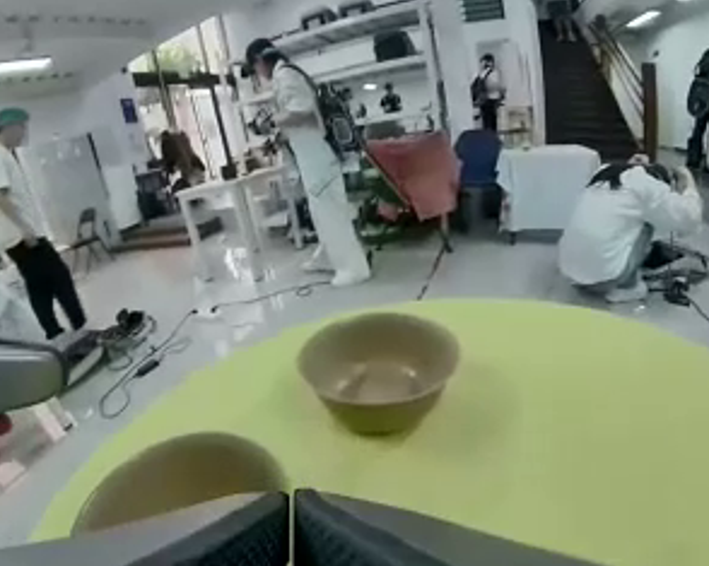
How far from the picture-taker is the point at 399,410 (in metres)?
0.224

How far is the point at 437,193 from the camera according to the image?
265.1cm

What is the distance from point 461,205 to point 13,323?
3236mm

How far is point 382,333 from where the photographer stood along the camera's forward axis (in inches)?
12.39

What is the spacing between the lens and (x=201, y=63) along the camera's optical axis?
521.3 cm

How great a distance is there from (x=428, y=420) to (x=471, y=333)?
0.131 m

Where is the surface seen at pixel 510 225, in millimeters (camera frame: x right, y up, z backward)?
(1139, 429, -2648)

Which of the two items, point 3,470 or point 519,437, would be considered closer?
point 519,437

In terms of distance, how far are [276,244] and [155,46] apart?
3.481m

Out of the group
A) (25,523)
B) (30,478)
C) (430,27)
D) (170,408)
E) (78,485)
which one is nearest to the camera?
(78,485)

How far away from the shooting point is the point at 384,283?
2408mm

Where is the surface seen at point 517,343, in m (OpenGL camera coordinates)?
(0.157, -0.055, -0.343)

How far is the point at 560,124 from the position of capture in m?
4.798

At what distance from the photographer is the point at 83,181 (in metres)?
4.683

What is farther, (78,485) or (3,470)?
(3,470)

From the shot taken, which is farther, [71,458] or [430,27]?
[430,27]

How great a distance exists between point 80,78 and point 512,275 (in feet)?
21.995

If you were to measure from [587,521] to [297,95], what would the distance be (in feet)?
6.956

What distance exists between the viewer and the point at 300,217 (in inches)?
133.95

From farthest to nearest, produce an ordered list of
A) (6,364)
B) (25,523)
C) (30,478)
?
(30,478) > (25,523) > (6,364)

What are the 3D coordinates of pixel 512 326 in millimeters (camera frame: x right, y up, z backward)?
(164, -43, -372)

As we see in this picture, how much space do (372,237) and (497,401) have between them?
2.847 meters

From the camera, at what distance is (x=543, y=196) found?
2.505 meters
